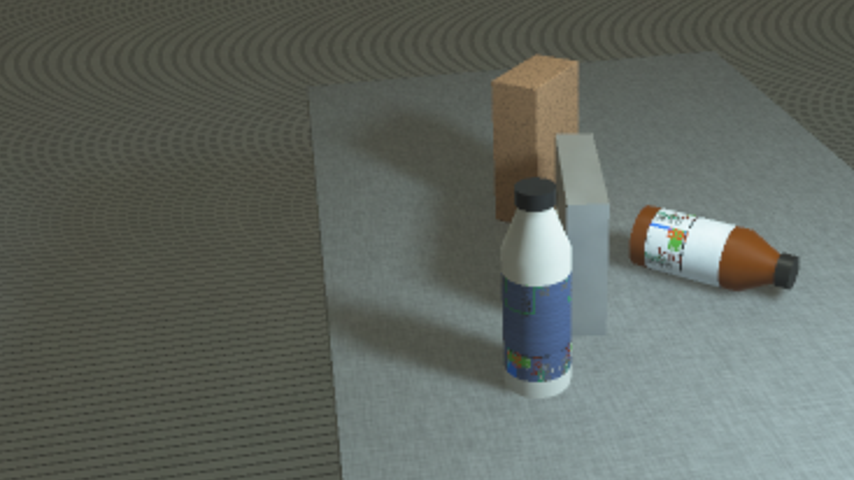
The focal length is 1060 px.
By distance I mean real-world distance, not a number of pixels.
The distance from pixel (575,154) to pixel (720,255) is 15.2 cm.
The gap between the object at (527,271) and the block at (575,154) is 3.7 cm.
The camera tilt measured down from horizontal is 28 deg.
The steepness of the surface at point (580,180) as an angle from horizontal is 0 deg.
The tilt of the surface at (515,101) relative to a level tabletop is 90 deg.
